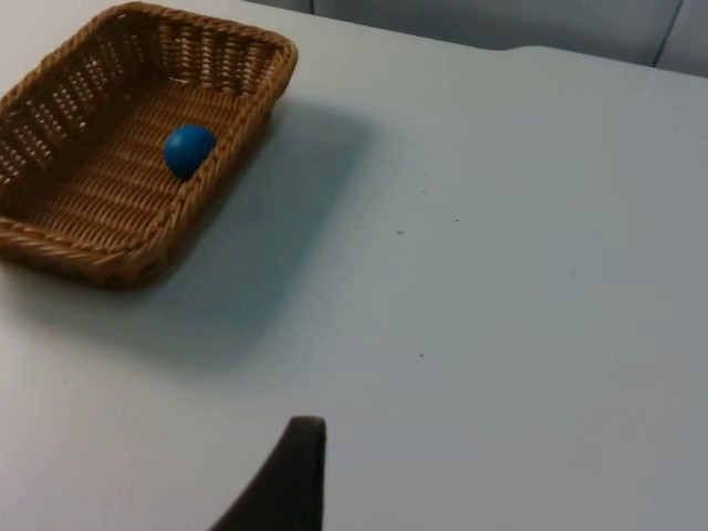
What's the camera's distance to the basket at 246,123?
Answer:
21.4 in.
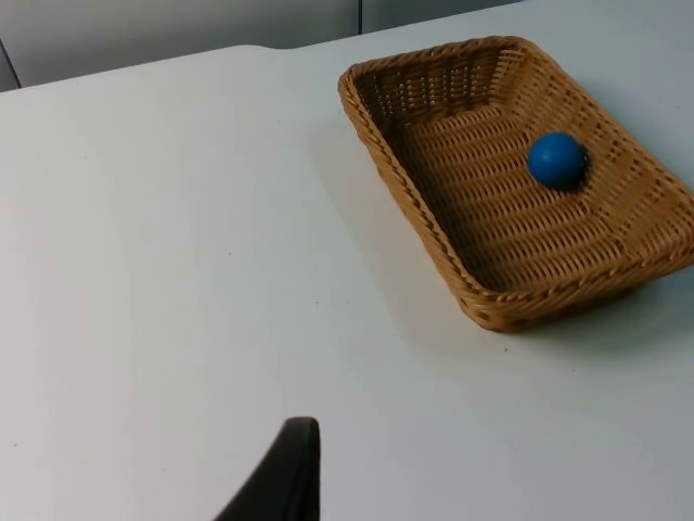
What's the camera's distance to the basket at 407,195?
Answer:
19.2 in.
